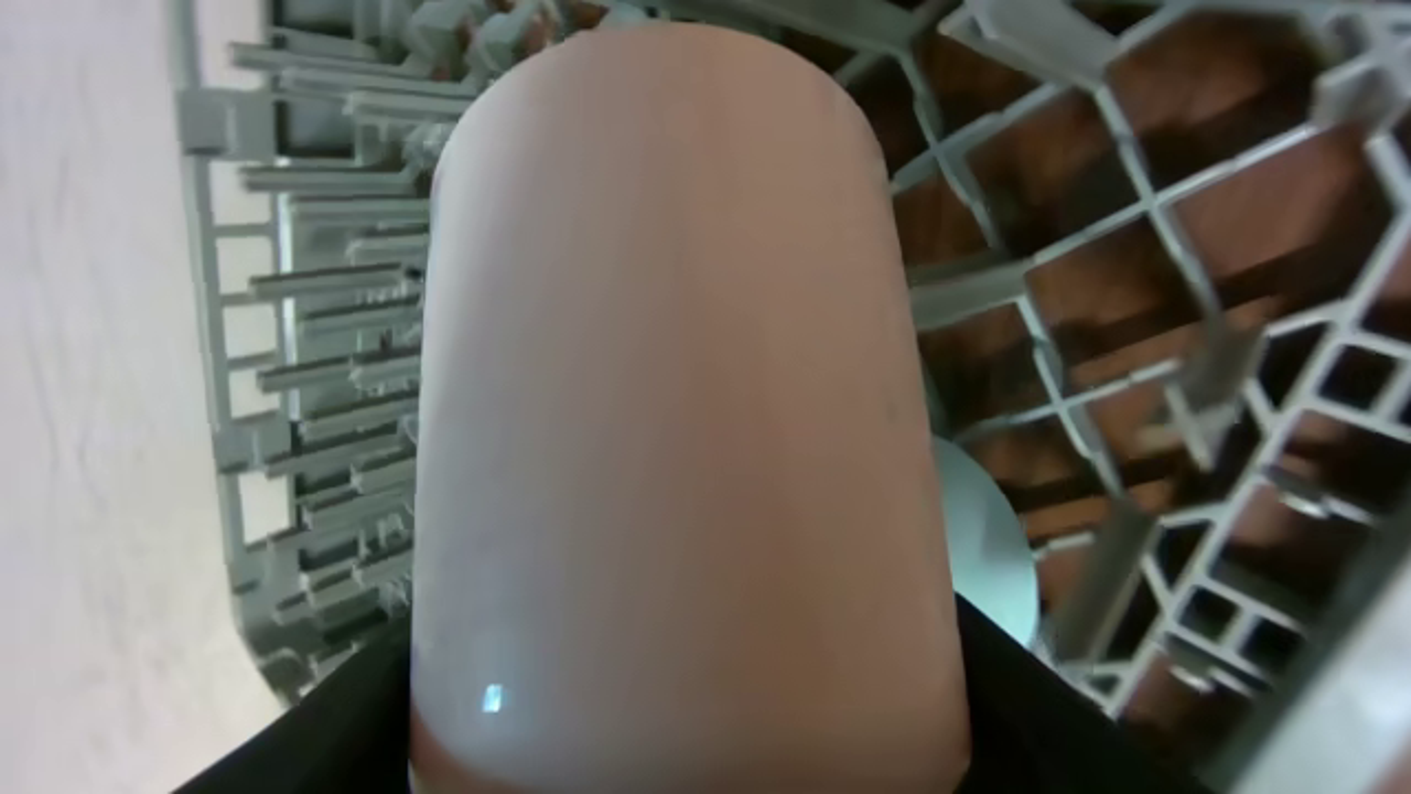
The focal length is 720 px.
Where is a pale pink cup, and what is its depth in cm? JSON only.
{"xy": [686, 376], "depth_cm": 7.0}
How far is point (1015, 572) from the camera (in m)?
0.164
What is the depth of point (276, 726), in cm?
6.4
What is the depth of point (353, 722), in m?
0.064
